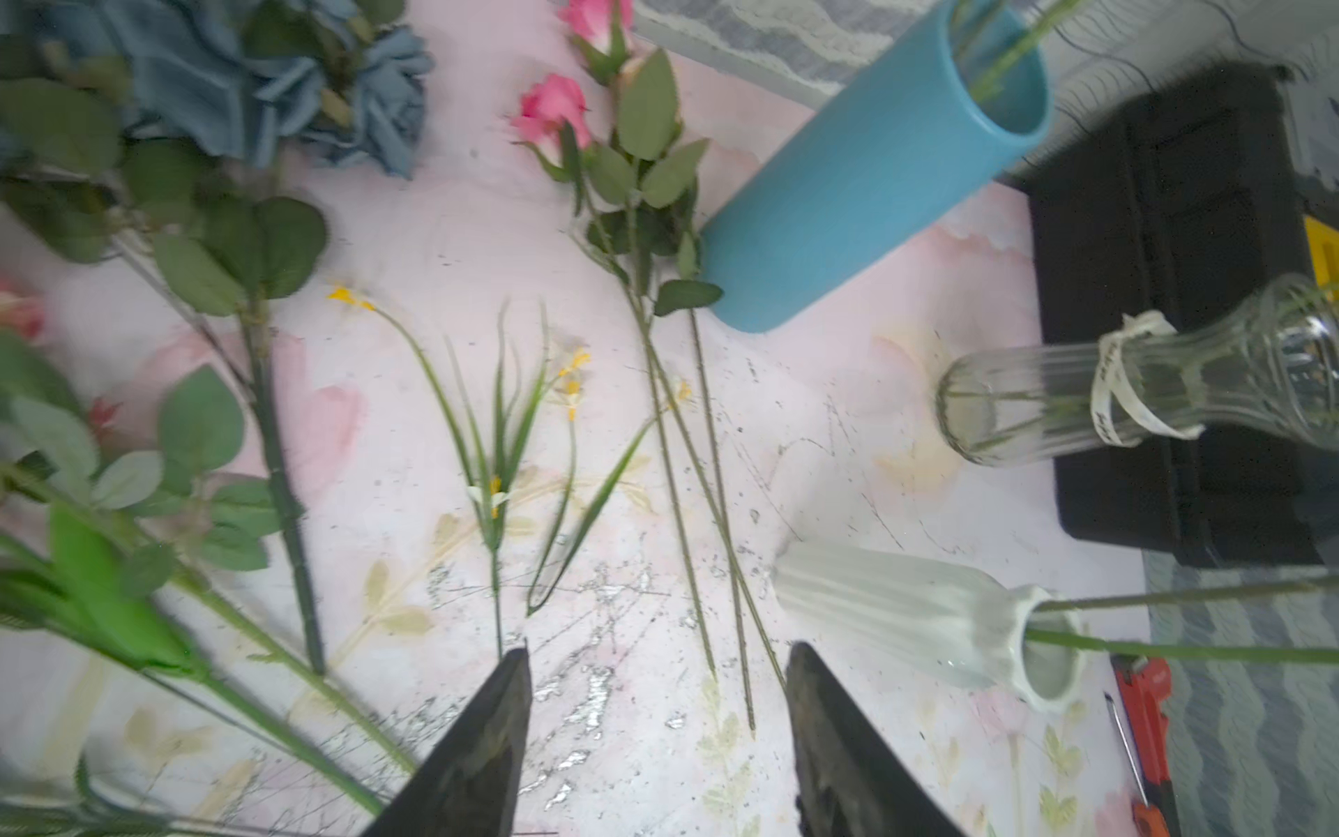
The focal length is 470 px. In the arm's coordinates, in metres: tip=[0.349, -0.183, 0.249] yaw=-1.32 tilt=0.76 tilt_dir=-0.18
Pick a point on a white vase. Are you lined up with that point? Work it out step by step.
White vase: at (932, 612)
Going straight down, the gripper lands at: (530, 562)
Error right in the image ≈ 0.184 m
Error up in the image ≈ -0.017 m
Image right, in the arm's axes = (cos(yaw), sin(yaw)) = (cos(-1.32), sin(-1.32)) = (0.248, -0.969)
Image up, in the arm's axes = (-sin(yaw), cos(yaw)) = (0.969, 0.248)
Move = error right × image right + error up × image up = 0.184 × (0.248, -0.969) + (-0.017) × (0.969, 0.248) = (0.029, -0.183) m
New position = tip + move = (0.349, -0.183) + (0.029, -0.183) = (0.378, -0.366) m
Distance to move = √(0.029² + (-0.183)²) = 0.185 m
Lined up (within 0.02 m)? 0.185 ≥ 0.02, so no
